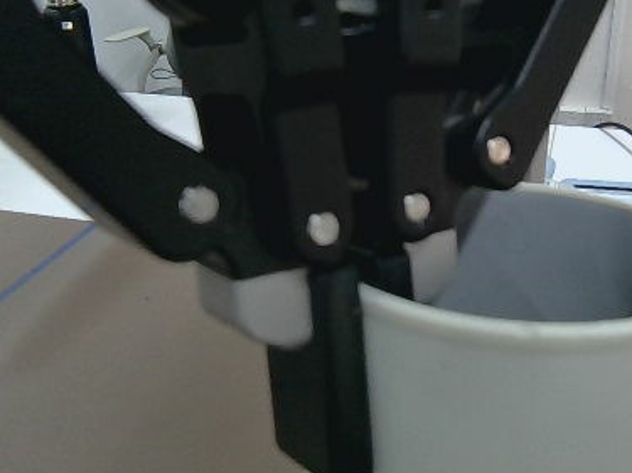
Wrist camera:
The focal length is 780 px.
Along the viewing direction, how far away is the spot at <455, 369>?
roughly 12.8 centimetres
Along the viewing direction, how far away is the spot at <88, 357>?
roughly 59.7 centimetres
Along the viewing direction, how far away is the spot at <558, 384>?
roughly 12.5 centimetres
Along the viewing direction, how far away is the spot at <297, 374>?
roughly 14.5 centimetres
